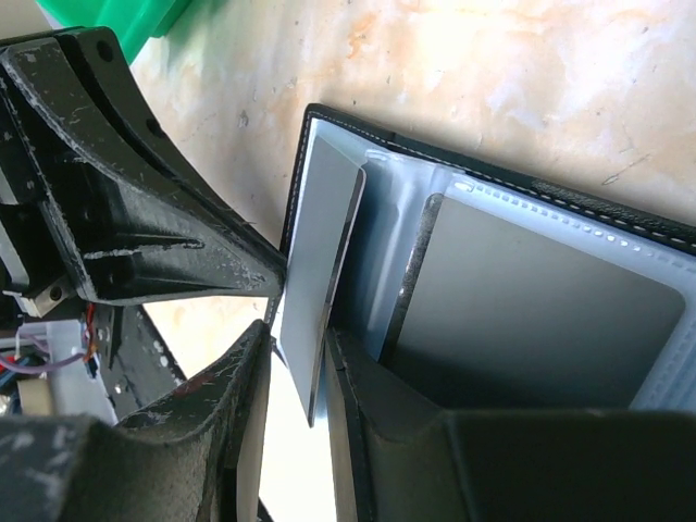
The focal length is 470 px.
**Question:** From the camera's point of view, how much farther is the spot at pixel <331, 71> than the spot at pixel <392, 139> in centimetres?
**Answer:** 2.9

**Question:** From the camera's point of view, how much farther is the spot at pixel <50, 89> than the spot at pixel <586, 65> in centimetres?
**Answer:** 4.0

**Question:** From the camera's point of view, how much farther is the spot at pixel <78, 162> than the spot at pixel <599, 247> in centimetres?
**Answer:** 7.0

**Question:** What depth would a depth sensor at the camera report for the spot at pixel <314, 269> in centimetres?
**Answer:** 15.8

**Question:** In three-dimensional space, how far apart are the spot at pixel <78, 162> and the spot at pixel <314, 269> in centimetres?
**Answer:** 9.8

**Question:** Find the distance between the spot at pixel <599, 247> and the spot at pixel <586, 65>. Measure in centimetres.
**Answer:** 4.1

